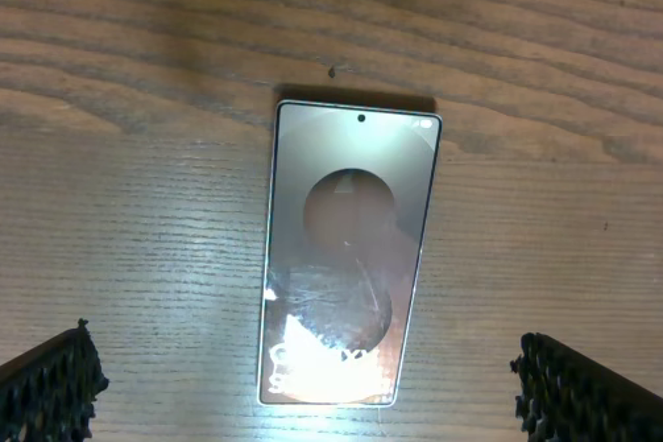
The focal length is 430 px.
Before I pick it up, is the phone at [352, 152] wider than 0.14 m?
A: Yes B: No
B

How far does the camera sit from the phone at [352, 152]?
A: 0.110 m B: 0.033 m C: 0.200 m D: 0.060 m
C

